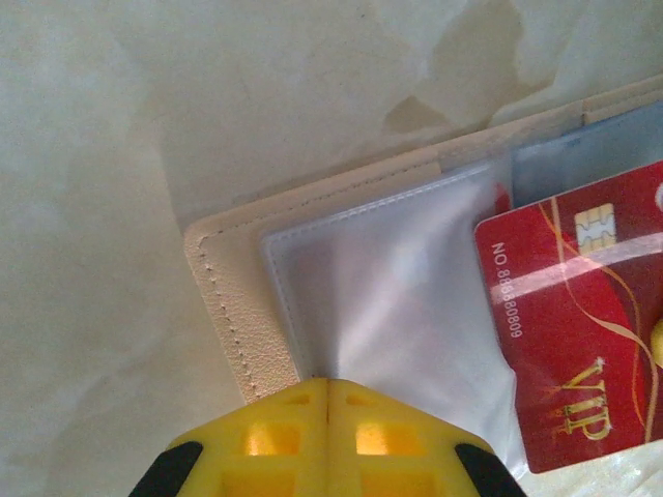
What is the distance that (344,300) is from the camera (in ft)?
0.303

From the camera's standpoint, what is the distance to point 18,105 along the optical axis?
2.63 inches

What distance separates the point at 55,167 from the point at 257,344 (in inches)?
2.09

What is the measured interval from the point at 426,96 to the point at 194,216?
0.056m

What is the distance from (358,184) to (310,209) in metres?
0.012

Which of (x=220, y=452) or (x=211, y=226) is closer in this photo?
(x=220, y=452)

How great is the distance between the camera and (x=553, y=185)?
0.339ft

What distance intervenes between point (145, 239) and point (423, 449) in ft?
0.206

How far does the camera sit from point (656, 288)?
0.328 ft

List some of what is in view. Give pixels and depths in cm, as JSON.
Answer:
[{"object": "red credit card", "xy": [580, 331], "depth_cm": 10.4}]

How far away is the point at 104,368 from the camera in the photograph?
0.278 ft

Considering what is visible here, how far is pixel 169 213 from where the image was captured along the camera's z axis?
0.080 metres

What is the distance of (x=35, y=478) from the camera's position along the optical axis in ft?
0.285

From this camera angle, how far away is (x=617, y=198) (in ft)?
0.302

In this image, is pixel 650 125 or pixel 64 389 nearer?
pixel 64 389

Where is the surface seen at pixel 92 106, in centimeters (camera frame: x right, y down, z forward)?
(-4.0, -2.5, 7.0)

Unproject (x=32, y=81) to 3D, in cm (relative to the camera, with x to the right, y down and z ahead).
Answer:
(-4.8, -2.8, 6.7)
